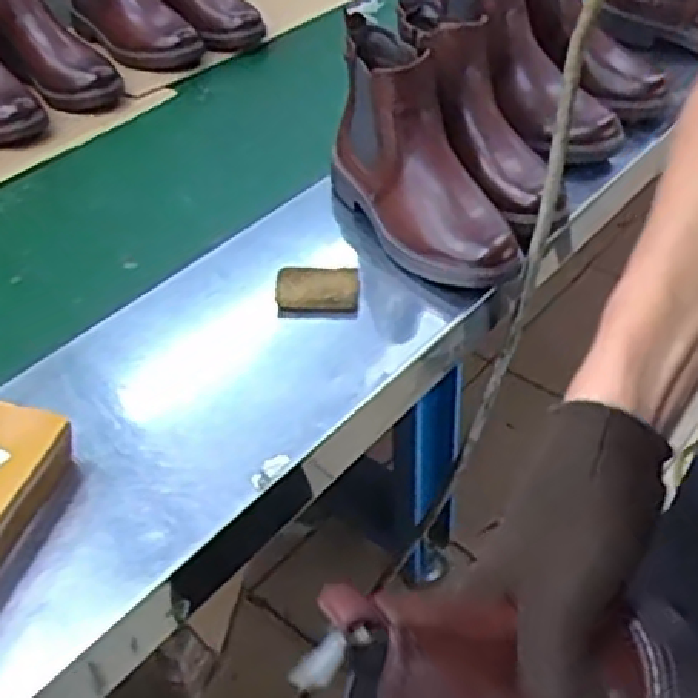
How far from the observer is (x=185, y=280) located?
76.3 cm

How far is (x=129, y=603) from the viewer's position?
533 millimetres

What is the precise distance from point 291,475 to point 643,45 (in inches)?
28.26

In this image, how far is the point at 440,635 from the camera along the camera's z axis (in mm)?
296

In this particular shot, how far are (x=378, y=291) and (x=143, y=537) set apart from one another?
38.4cm

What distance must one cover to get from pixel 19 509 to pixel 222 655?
767 mm

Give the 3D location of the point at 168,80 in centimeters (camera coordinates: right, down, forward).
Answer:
(-22.3, -33.3, 108.3)

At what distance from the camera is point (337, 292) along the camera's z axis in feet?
2.396

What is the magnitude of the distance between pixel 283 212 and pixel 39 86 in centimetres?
42.6

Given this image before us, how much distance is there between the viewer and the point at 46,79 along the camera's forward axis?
1.045 m

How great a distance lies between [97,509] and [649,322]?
15.37 inches

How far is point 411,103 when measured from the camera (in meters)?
0.711

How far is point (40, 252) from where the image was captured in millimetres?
854

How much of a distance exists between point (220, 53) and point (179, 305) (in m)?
0.499

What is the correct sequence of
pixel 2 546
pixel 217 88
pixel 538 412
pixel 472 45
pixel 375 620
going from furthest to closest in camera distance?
pixel 538 412
pixel 217 88
pixel 472 45
pixel 2 546
pixel 375 620

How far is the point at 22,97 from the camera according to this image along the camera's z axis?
95.5 cm

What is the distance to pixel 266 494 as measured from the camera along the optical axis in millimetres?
594

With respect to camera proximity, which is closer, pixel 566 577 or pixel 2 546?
pixel 566 577

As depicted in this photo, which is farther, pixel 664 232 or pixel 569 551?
pixel 664 232

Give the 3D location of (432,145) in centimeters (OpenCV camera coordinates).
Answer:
(7.0, -16.9, 71.5)

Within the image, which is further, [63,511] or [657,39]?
[657,39]

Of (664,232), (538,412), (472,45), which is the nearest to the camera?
(664,232)

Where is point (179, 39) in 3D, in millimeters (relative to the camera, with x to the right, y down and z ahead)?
(-211, -386, 1088)
